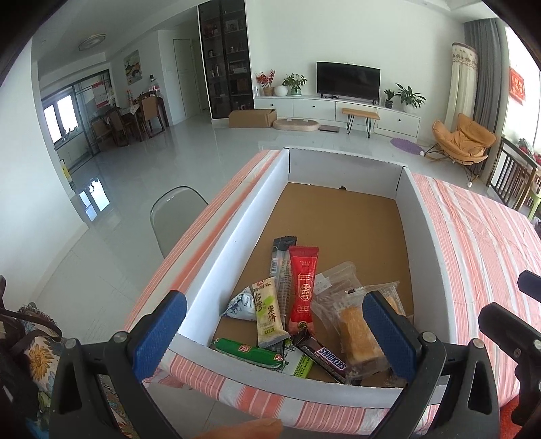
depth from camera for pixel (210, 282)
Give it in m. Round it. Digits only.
0.25
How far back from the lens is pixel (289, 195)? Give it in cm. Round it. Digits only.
51
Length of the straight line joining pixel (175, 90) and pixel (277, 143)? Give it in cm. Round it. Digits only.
287
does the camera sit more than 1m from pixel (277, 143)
yep
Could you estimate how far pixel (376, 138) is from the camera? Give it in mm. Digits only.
2223
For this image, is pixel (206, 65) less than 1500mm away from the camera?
nope
